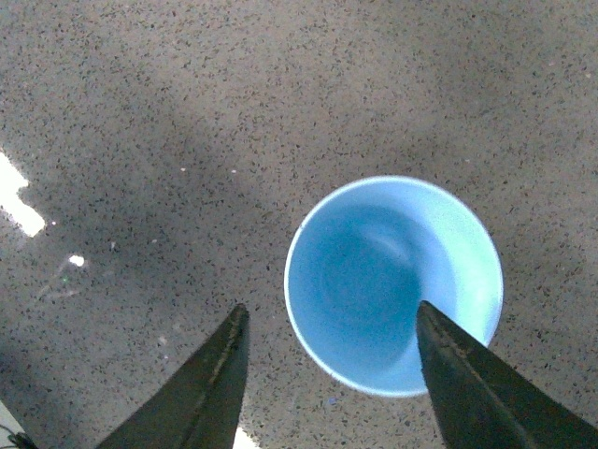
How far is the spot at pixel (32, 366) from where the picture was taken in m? about 0.229 m
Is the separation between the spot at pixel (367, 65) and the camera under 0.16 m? nope
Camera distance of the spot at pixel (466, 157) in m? about 0.229 m
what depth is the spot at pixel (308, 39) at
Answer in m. about 0.245 m
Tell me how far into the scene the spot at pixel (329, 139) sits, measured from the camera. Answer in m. about 0.236 m
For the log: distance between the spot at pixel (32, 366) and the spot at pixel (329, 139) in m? about 0.234 m
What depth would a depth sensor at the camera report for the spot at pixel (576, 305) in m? about 0.215 m
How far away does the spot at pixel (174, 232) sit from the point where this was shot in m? about 0.234 m
